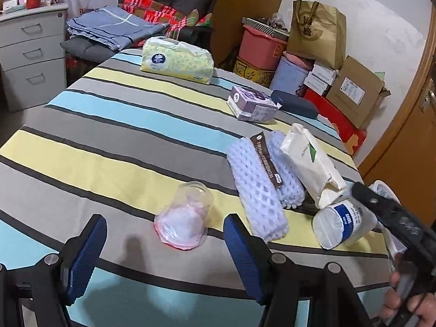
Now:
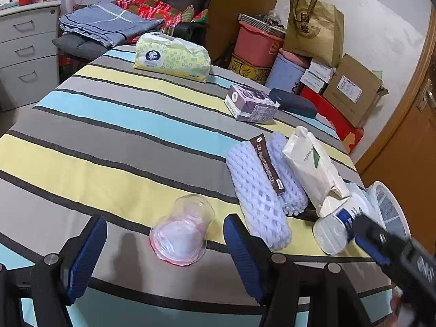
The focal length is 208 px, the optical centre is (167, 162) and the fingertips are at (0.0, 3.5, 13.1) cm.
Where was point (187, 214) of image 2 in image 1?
[189, 200]
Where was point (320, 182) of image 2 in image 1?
[317, 175]
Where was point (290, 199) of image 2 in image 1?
[287, 192]
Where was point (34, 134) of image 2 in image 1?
[46, 130]
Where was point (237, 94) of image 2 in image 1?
[238, 95]
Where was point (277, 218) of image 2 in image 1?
[274, 207]
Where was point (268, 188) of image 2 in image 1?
[265, 180]
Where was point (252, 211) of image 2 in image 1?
[250, 201]
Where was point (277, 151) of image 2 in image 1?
[276, 148]
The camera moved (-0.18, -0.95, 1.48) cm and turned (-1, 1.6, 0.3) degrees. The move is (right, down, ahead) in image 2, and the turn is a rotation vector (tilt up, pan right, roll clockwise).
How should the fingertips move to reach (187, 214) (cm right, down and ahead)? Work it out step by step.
Same point in image 1: (189, 200)
Lens distortion: small
Without the rotation = (189, 200) rotated by (1, -1.6, -0.3) degrees = (183, 196)
Parallax in y = 196 − 214 = -18 px
Pixels from centre = 196 − 162 = 34 px
Depth = (focal length × move down − pixels from centre × move ahead) / parallax = (208 × (-0.95) − 34 × 1.48) / (-18) = (-197.6 − 50.32) / (-18) = -247.92 / (-18) = 13.8 cm
Right of the camera = (x − centre x) × depth / focal length = (187 − 167) × 13.8 / 208 = 1.3 cm
Down from the camera = (y − centre y) × depth / focal length = (214 − 162) × 13.8 / 208 = 3.5 cm
From the fingertips = (right, down, depth) − fingertips = (1.3, 3.5, 13.8) − (0.0, 3.5, 13.1) = (1.3, 0.0, 0.7) cm
Between the fingers? maybe
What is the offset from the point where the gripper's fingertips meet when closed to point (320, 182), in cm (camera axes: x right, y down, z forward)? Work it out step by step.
Same point in image 1: (317, 175)
Lens distortion: too large to triangulate
Depth ≈ 15.8 cm
Right of the camera ≈ 14.7 cm
Down from the camera ≈ 1.9 cm
From the fingertips = (right, down, depth) − fingertips = (14.7, 1.9, 15.8) − (0.0, 3.5, 13.1) = (14.7, -1.6, 2.7) cm
Between the fingers? no
